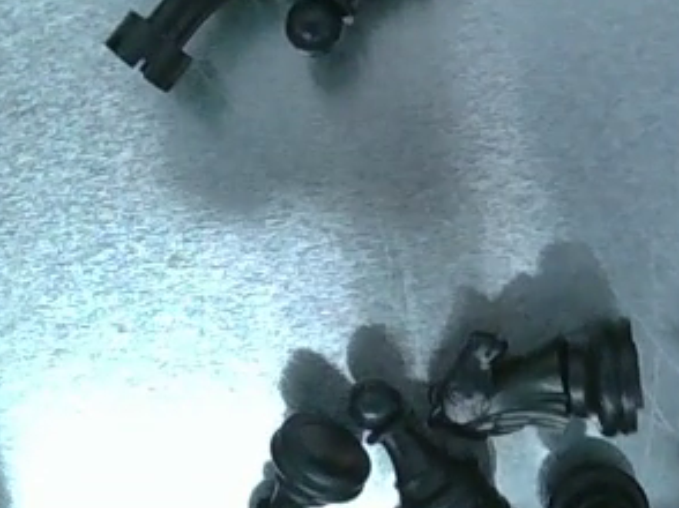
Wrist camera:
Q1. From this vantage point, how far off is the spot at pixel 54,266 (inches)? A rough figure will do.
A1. 6 in.

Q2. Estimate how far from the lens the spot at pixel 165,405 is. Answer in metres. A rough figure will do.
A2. 0.15 m.

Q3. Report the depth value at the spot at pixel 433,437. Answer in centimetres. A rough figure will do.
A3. 14 cm.

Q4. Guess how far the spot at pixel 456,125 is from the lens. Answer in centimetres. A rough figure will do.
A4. 14 cm.

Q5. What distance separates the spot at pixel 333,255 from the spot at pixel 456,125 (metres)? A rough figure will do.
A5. 0.03 m.

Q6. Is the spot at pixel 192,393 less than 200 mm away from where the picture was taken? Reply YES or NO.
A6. YES.

